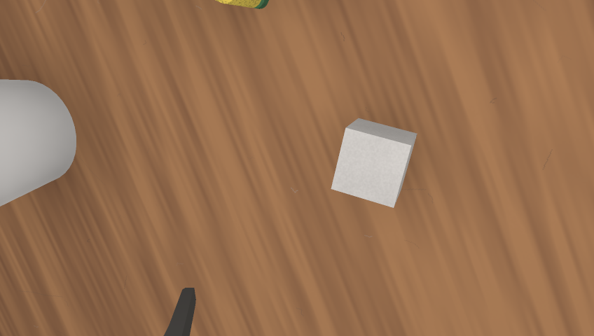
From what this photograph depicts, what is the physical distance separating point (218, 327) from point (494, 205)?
0.13 metres

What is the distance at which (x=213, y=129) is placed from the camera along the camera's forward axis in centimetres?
19.8

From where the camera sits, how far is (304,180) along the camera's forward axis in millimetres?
191

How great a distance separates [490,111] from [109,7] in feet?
0.49

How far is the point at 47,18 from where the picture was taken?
0.688ft

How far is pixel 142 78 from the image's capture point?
0.20 meters

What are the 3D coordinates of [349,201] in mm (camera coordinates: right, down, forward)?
(20, 13, 188)

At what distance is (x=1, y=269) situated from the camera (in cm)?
25.5

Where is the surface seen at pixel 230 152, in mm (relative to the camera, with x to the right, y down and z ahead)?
(-26, -6, 198)

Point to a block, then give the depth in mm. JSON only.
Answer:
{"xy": [373, 162], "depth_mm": 159}

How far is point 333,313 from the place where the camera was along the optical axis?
201mm

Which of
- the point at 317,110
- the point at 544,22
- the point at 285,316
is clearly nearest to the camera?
the point at 544,22

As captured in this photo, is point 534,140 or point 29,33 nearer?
point 534,140

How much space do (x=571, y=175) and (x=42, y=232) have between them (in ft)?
0.75

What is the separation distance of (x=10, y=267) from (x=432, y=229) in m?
0.21

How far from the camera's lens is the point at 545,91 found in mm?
159

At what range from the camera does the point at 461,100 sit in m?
0.17

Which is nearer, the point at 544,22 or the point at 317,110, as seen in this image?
the point at 544,22
